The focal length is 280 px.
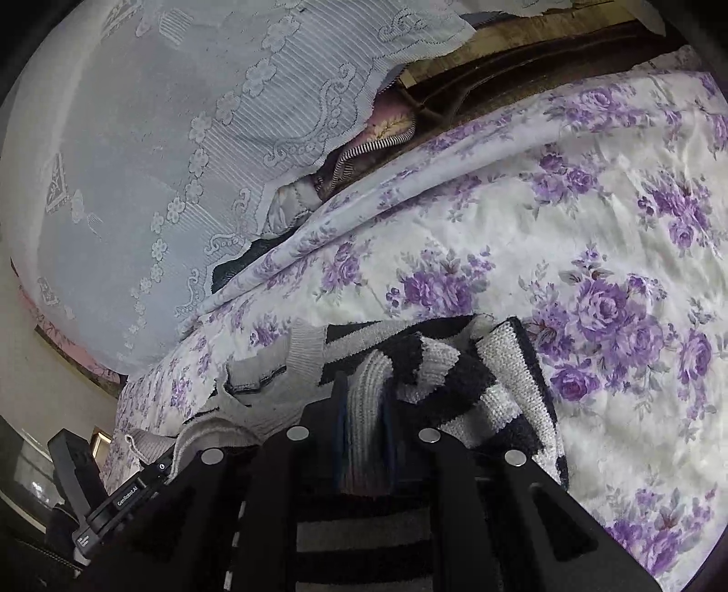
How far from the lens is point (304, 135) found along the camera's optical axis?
286 millimetres

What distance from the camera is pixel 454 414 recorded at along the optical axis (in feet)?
0.309

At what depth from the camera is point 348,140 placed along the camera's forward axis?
292 mm

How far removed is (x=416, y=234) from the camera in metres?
0.166

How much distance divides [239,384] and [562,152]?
1.039 ft

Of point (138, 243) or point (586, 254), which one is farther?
point (138, 243)

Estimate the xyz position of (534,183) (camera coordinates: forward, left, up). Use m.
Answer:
(0.123, -0.093, 0.070)

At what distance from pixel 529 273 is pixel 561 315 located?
1.03 inches

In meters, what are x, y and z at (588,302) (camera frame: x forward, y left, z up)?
(0.094, -0.097, 0.003)

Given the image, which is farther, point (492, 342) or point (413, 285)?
point (413, 285)

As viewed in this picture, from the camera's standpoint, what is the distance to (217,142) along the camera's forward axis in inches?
11.94

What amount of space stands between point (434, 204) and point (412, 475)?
150mm

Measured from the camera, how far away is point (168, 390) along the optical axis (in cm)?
37.5

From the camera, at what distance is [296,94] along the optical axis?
0.249 meters

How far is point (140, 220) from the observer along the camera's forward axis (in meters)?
0.393

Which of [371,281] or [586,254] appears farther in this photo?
[371,281]

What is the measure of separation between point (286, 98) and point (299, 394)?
31.7 cm

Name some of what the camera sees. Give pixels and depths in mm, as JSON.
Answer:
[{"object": "purple-flowered sheet", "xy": [592, 227], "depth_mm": 99}]
